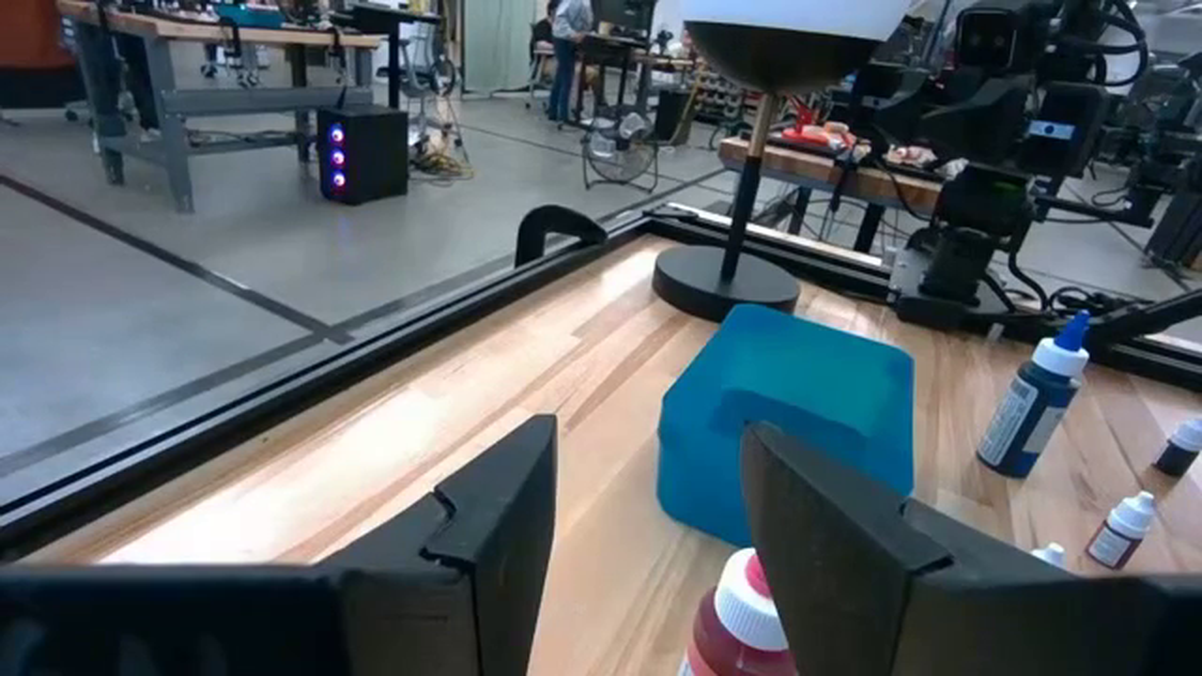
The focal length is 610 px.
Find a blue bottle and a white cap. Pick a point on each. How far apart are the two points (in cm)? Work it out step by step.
Blue bottle: at (1045, 385), depth ≈ 38.7 cm
White cap: at (1133, 515), depth ≈ 33.8 cm
Gap across the image ≈ 7.1 cm
Depth gap = 38.7 - 33.8 = 4.9 cm
Distance = sqrt(gap across the image^2 + depth gap^2) = sqrt(7.1^2 + 4.9^2) = 8.6 cm
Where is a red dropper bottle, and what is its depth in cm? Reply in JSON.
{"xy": [737, 646], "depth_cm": 17.7}
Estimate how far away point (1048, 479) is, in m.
0.422
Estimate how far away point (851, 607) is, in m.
0.071
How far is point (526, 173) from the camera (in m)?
4.563
